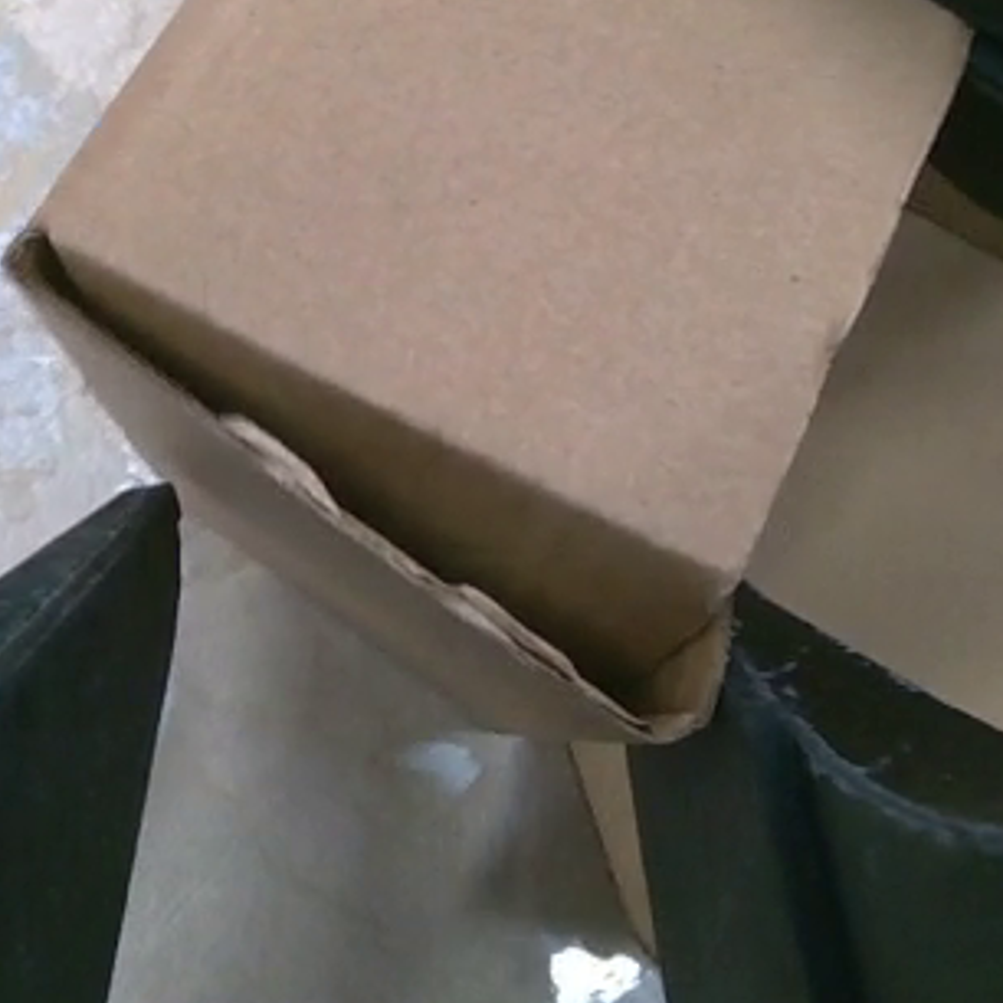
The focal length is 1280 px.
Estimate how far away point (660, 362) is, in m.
0.090
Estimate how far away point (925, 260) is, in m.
0.226
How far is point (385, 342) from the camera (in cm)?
8.8
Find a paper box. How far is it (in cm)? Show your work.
Location: (509, 247)
Edge pixels: (182, 13), (805, 427)
Span in the image = √((805 - 182)² + (427 - 13)²) = 748 px
Actual span ≈ 5.5 cm
Depth = focal length · actual span / span in the image = 1280 · 5.5 / 748 = 9.4 cm
